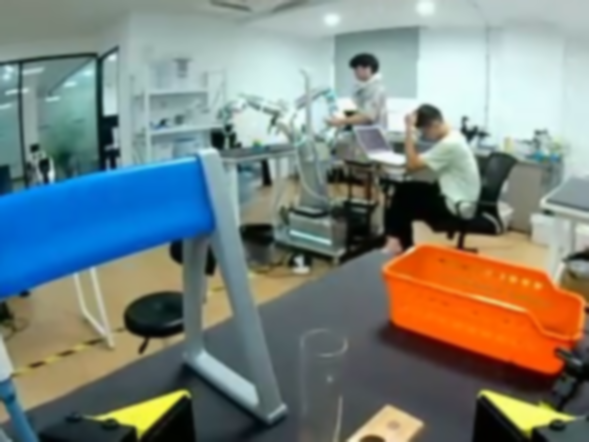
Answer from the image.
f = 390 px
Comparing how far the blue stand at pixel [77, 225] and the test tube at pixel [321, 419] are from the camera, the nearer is the test tube.
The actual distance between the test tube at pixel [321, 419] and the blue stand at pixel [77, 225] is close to 0.22m.
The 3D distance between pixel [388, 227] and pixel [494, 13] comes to 3.48m.
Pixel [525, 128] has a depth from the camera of 4.32m.
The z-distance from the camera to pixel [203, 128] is 4.91m.
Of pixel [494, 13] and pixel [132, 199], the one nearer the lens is pixel [132, 199].
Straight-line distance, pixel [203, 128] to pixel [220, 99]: 0.52m.
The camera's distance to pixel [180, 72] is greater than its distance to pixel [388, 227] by 1.82m.
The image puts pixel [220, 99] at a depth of 5.10m.
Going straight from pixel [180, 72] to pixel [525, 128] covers 4.43m.
